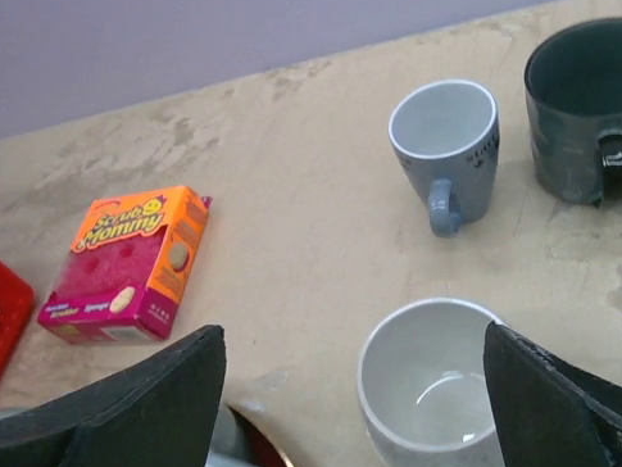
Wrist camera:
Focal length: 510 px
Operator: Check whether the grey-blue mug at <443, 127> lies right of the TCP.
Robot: yes
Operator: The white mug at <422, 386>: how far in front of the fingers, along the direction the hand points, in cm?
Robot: 6.6
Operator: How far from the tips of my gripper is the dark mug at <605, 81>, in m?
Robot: 0.294
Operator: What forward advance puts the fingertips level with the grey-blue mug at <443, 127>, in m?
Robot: 0.221
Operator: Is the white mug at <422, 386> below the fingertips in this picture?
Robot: yes
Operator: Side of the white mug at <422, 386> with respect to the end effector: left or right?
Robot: right
